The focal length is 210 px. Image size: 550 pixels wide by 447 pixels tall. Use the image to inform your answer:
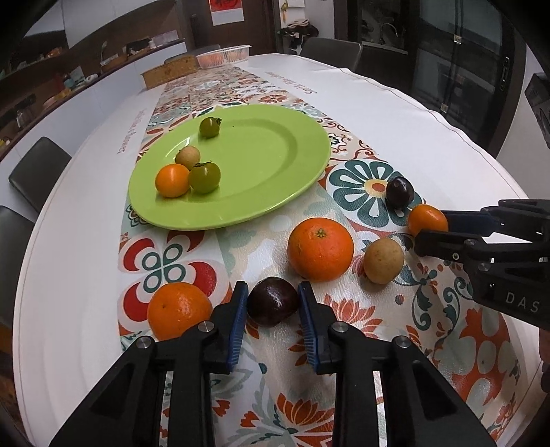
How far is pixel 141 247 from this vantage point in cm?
16.1

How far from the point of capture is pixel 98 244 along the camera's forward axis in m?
0.169

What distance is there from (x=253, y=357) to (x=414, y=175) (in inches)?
8.95

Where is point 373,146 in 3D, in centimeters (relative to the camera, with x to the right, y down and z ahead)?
(12.2, -10.6, 21.9)

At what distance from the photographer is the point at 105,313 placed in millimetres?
126

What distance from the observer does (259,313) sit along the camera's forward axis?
106 millimetres

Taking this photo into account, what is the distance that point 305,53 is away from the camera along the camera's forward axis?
2.137 ft

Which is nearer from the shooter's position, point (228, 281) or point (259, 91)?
point (228, 281)

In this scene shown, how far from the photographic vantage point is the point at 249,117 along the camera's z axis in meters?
0.251

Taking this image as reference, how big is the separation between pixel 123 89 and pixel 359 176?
205.4 centimetres

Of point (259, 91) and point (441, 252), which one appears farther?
point (259, 91)

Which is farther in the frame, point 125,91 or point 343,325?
point 125,91

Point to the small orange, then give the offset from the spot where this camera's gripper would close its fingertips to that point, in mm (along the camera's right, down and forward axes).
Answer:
[426, 220], offset (112, -45, -7)

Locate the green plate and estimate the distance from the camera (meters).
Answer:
[275,192], 0.158 meters

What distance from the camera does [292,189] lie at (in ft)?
0.510

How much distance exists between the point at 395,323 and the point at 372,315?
0.017 metres

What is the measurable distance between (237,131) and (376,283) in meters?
0.233

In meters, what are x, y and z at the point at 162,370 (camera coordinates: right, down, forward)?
(-0.042, 0.053, 0.061)

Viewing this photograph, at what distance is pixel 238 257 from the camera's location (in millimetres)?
148
